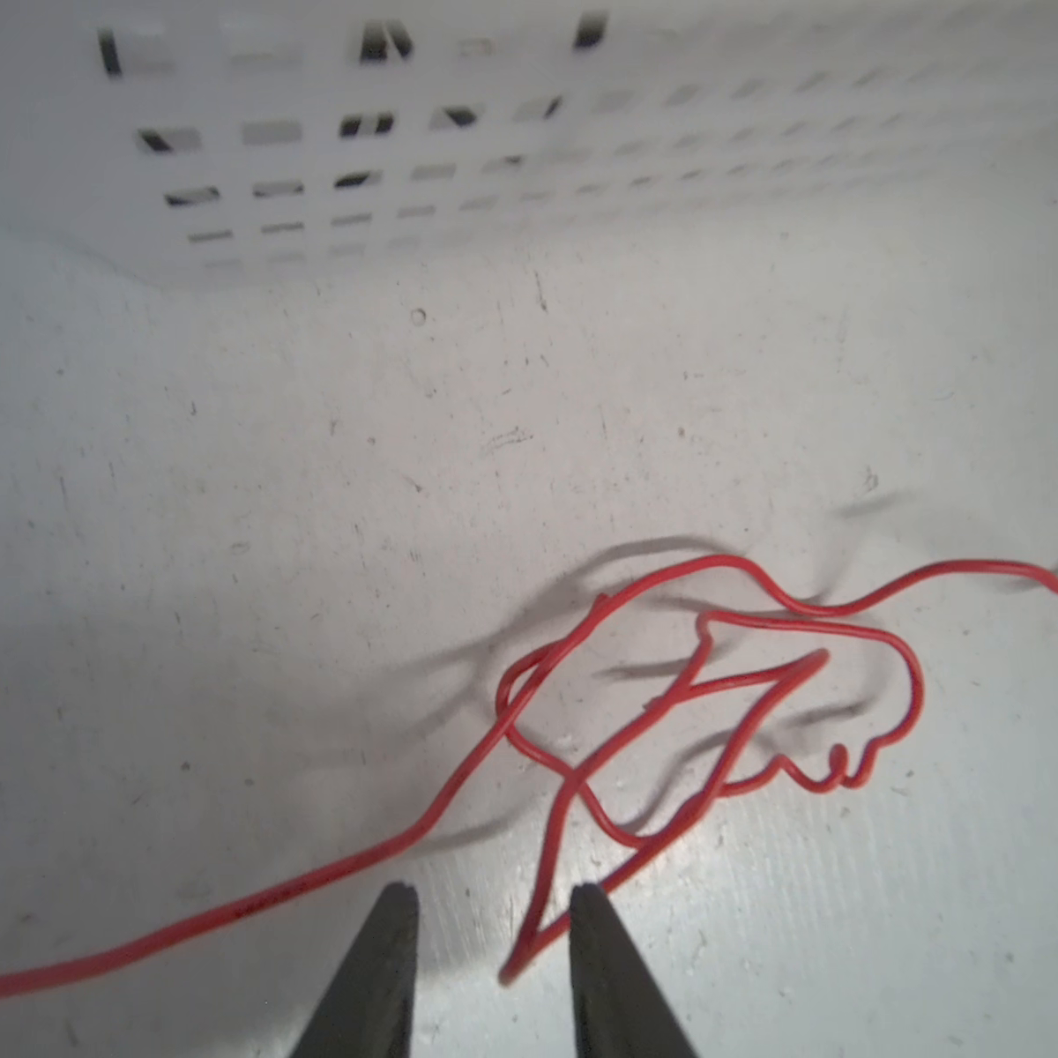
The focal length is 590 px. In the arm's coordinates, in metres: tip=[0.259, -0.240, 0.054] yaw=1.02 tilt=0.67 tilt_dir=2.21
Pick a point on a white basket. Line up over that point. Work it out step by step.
White basket: at (506, 115)
Going straight down, the gripper lands at: (429, 859)
Error right in the image ~ -0.001 m
Error up in the image ~ 0.109 m
Image right, in the arm's axes = (cos(yaw), sin(yaw)) = (cos(1.02), sin(1.02)) = (0.523, 0.852)
Image up, in the arm's axes = (-sin(yaw), cos(yaw)) = (-0.852, 0.523)
Move = error right * image right + error up * image up = -0.001 * (0.523, 0.852) + 0.109 * (-0.852, 0.523) = (-0.093, 0.056) m
New position = tip + move = (0.259, -0.240) + (-0.093, 0.056) = (0.166, -0.184) m
Length of the move = sqrt((-0.093)**2 + 0.056**2) = 0.109 m
Lined up before moving (within 0.02 m)? 0.109 >= 0.02, so no
